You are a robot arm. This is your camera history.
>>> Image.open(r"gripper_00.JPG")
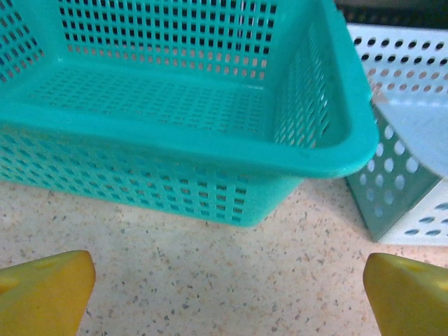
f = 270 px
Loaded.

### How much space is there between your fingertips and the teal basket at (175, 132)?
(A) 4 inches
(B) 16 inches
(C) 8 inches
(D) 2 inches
(D) 2 inches

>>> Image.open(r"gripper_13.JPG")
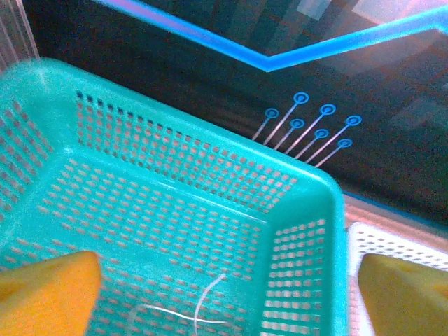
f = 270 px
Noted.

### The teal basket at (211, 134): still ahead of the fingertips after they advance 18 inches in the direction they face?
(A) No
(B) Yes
(A) No

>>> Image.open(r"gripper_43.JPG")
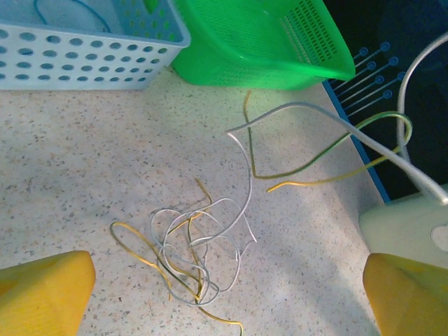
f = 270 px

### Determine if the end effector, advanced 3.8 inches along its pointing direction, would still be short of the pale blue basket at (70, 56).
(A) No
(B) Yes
(B) Yes

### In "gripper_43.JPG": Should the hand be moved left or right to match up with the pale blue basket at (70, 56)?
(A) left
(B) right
(A) left

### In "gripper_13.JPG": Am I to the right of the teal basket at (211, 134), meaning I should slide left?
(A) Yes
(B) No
(A) Yes

